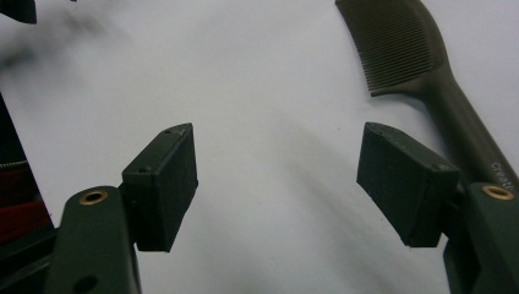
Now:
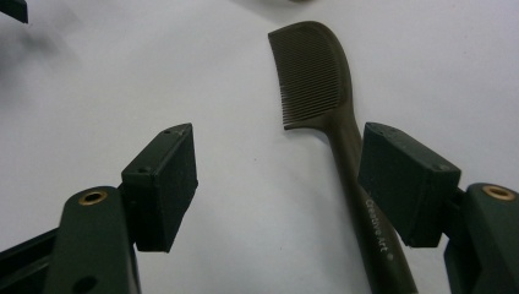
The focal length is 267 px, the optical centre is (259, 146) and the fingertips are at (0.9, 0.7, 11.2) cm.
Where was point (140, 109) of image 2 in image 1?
[200, 84]
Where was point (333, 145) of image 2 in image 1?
[433, 109]
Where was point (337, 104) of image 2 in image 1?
[430, 67]
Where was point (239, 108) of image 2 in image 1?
[313, 77]
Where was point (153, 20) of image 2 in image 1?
out of view
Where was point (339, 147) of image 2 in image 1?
[443, 110]
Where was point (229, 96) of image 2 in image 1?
[300, 65]
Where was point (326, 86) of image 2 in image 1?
[413, 50]
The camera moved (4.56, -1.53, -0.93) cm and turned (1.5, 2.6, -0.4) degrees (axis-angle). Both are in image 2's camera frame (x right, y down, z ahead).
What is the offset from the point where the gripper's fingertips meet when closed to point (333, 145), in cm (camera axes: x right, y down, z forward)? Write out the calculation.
Same point in image 1: (433, 109)
Lens distortion: small
With the camera's turn undone = (433, 109) rotated by (-1.5, -2.6, 0.4) degrees = (416, 118)
Shift in x = 416 - 333 = 83 px
Pixels from centre = 416 - 259 = 157 px
Depth = (focal length × move right - pixels from centre × move ahead) / shift = (267 × 4.56 - 157 × (-0.93)) / 83 = (1217.52 - (-146.01)) / 83 = 1363.53 / 83 = 16.4 cm
Right of the camera = (x - centre x) × depth / focal length = (333 - 259) × 16.4 / 267 = 4.5 cm
Down from the camera = (y - centre y) × depth / focal length = (145 - 146) × 16.4 / 267 = -0.1 cm
From the fingertips = (right, down, depth) - fingertips = (4.5, -0.1, 16.4) - (0.9, 0.7, 11.2) = (3.6, -0.8, 5.2) cm
Is that point where the fingertips would close? no
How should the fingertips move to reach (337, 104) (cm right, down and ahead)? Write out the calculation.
Same point in image 1: (430, 67)
Lens distortion: small
With the camera's turn undone = (430, 67) rotated by (-1.5, -2.6, 0.4) degrees = (413, 78)
Shift in x = 413 - 337 = 76 px
Pixels from centre = 413 - 259 = 154 px
Depth = (focal length × move right - pixels from centre × move ahead) / shift = (267 × 4.56 - 154 × (-0.93)) / 76 = (1217.52 - (-143.22)) / 76 = 1360.74 / 76 = 17.9 cm
Right of the camera = (x - centre x) × depth / focal length = (337 - 259) × 17.9 / 267 = 5.2 cm
Down from the camera = (y - centre y) × depth / focal length = (104 - 146) × 17.9 / 267 = -2.8 cm
From the fingertips = (right, down, depth) - fingertips = (5.2, -2.8, 17.9) - (0.9, 0.7, 11.2) = (4.3, -3.5, 6.7) cm
Is that point where the fingertips would close? no
